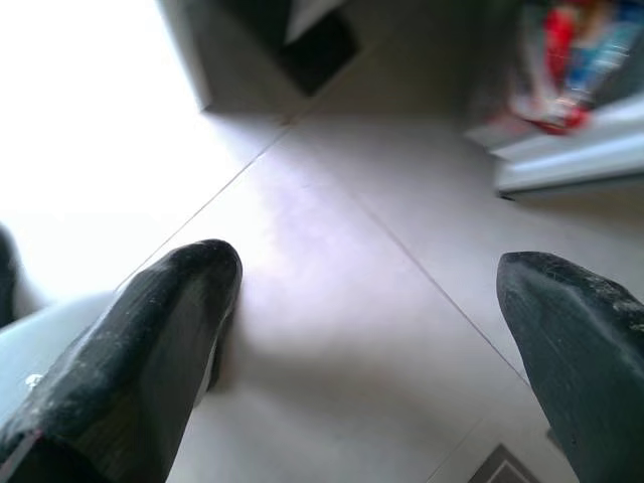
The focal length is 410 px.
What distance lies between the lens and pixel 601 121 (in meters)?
0.41

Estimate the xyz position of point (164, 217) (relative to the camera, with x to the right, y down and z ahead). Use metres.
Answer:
(-0.237, -0.028, 0.604)

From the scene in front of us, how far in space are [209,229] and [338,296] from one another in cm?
22.4

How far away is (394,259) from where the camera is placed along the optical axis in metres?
0.66

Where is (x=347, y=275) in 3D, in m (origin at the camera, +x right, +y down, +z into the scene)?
(0.038, 0.061, 0.646)

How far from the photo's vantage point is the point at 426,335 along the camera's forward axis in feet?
2.18

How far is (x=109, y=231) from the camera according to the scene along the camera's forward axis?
592 mm

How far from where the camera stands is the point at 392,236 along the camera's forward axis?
65.4 cm

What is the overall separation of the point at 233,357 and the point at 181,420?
572 millimetres

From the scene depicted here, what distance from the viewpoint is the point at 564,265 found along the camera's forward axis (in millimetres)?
81

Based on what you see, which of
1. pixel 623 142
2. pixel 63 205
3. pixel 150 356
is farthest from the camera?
pixel 63 205

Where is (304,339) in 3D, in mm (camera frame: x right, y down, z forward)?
(-30, 161, 636)

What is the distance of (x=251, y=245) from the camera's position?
624 mm

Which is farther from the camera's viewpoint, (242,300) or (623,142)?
(242,300)

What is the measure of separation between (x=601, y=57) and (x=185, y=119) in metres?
0.52

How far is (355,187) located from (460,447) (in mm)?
471

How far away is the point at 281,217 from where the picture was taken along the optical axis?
0.63 meters

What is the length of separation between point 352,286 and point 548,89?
37.6cm

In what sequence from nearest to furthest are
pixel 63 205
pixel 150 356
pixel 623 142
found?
pixel 150 356 < pixel 623 142 < pixel 63 205

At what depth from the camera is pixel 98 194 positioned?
0.59m

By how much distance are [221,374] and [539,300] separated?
595 millimetres

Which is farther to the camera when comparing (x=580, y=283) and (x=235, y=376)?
(x=235, y=376)

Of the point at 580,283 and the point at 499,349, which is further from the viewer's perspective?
the point at 499,349
